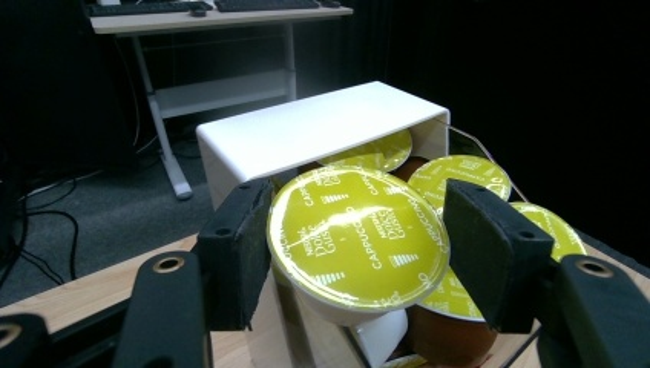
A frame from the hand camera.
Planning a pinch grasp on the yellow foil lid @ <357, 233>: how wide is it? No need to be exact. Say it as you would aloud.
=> two inches
